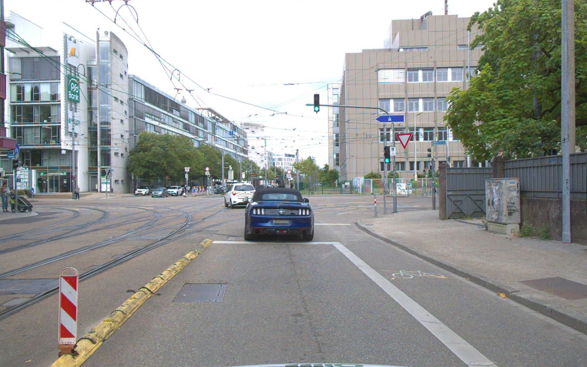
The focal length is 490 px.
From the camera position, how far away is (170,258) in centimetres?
1016

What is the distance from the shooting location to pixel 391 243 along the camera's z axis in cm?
1301

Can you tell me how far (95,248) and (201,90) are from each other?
33.7ft

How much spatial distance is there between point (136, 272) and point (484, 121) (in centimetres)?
1809

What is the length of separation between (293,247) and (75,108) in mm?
75542

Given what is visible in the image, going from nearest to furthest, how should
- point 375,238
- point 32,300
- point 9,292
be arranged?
point 32,300, point 9,292, point 375,238

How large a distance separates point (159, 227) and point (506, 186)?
37.9 ft

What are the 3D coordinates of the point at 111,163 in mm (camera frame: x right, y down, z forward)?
(-30052, -2579, 79310)

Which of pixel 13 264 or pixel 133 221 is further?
pixel 133 221

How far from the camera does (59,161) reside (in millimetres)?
77821

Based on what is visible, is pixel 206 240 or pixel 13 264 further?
pixel 206 240

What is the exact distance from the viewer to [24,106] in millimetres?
76260

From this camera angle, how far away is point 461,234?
13063mm

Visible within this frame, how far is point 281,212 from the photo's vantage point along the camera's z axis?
41.0 feet

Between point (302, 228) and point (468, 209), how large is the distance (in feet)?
27.5

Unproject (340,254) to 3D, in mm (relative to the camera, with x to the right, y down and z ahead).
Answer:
(917, 1555, 10840)

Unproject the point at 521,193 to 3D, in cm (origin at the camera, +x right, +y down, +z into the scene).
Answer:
(563, 32, 1245)

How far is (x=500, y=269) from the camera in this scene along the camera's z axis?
8.32m

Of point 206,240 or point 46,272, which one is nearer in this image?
point 46,272

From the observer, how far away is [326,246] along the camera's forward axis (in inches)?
484

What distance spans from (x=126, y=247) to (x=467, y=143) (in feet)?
49.2

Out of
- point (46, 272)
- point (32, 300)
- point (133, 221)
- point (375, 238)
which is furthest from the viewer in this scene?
point (133, 221)

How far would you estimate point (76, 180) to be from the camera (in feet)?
219
